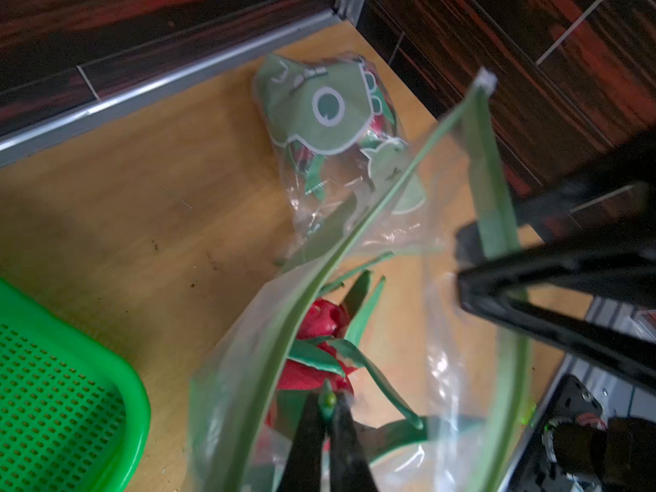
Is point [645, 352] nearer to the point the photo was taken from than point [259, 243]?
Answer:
yes
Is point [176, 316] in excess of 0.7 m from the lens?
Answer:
no
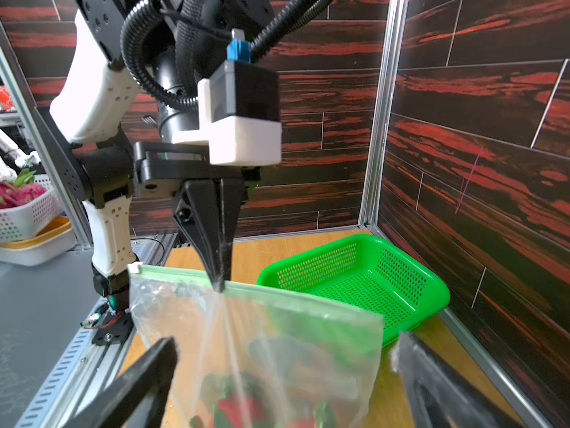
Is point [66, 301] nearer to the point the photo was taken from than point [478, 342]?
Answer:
no
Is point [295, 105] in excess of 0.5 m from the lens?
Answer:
yes
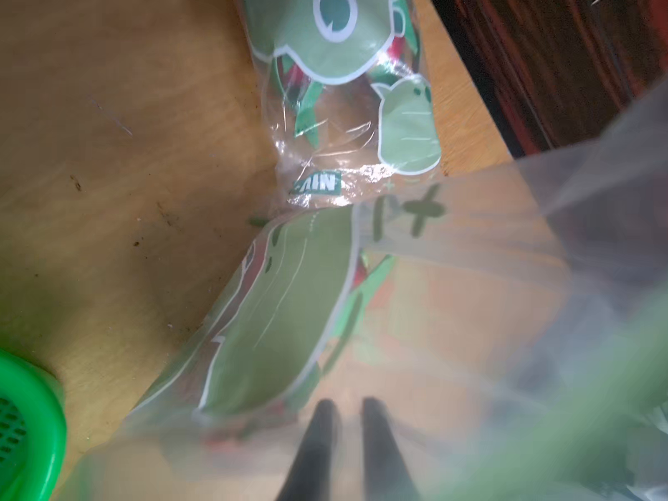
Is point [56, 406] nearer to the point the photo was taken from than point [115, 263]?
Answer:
yes
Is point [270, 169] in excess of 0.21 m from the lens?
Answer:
yes
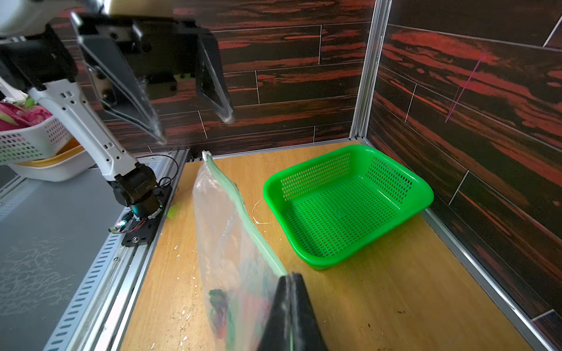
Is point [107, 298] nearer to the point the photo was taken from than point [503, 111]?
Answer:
no
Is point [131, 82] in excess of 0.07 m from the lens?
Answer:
yes
